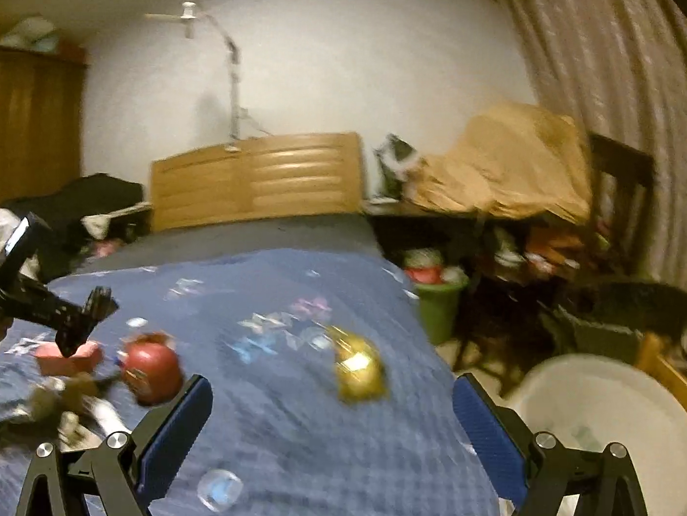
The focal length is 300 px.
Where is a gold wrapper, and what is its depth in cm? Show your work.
Location: (360, 368)
Opposite edges: (334, 366), (380, 357)
Size in pixels = sqrt((380 - 334)^2 + (366 - 357)^2) = 47 px
Actual size ≈ 4.9 cm
Depth = focal length * actual size / size in pixels = 300 * 4.9 / 47 = 31.3 cm
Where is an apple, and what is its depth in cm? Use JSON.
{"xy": [152, 366], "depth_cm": 28.2}
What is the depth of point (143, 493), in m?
0.051
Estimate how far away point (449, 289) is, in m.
1.199
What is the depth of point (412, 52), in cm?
152.4
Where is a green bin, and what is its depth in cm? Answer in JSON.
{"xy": [438, 300], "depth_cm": 122.8}
